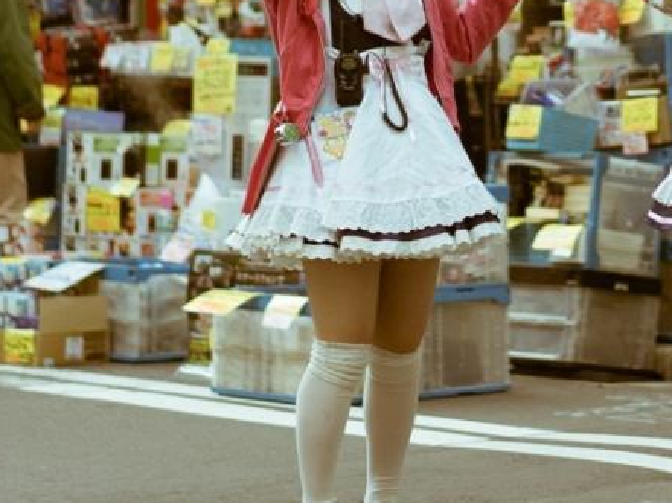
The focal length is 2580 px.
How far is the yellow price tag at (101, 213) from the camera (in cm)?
1296.9
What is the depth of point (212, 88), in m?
12.648
